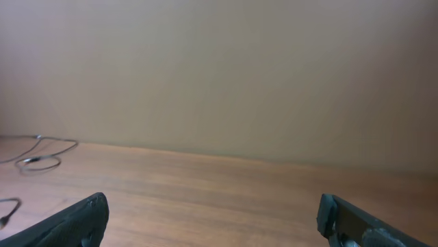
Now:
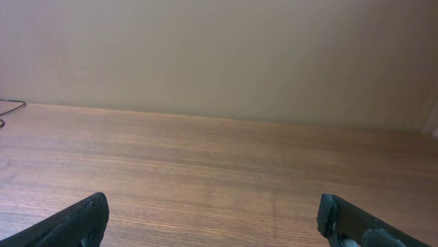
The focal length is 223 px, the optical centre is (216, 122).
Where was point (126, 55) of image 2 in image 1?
[165, 101]
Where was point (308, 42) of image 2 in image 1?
[337, 86]
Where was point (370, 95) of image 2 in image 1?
[410, 137]
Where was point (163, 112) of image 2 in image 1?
[195, 152]
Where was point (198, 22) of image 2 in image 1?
[229, 71]
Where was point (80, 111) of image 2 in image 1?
[122, 151]
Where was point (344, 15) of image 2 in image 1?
[373, 60]
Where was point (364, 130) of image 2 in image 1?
[407, 174]
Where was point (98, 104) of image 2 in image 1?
[137, 144]
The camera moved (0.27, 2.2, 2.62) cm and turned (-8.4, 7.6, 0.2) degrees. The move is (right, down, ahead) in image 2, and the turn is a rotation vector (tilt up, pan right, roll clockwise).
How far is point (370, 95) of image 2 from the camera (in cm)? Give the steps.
Match in image 1: (410, 137)
Lens distortion: small
With the camera's turn undone = (410, 137) rotated by (8.4, -7.6, -0.2) degrees = (363, 104)
Shift in y = 104 - 95 = 9 px, too small to triangulate
Depth ≈ 57.5 cm
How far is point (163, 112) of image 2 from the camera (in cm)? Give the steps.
Match in image 1: (195, 152)
Lens distortion: small
With the camera's turn undone = (195, 152) rotated by (8.4, -7.6, -0.2) degrees = (165, 119)
Shift in y = 119 - 112 = 7 px, too small to triangulate
Depth ≈ 65.6 cm
